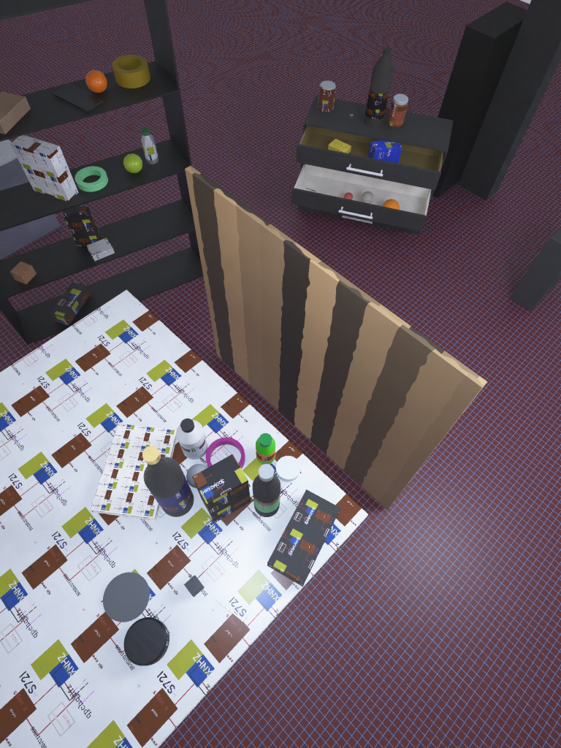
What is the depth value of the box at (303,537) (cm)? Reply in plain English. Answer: 106.6 centimetres or so.
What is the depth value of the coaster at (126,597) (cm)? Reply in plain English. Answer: 103.4 centimetres or so.
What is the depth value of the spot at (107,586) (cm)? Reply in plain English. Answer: 104.3 centimetres or so.
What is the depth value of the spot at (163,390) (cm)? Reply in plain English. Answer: 129.2 centimetres or so.
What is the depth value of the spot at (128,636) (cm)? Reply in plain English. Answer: 97.0 centimetres or so.
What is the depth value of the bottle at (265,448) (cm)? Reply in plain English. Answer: 112.3 centimetres or so.
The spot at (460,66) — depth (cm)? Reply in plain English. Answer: I'd estimate 218.0 centimetres.
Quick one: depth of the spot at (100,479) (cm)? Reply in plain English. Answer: Maybe 114.9 centimetres.
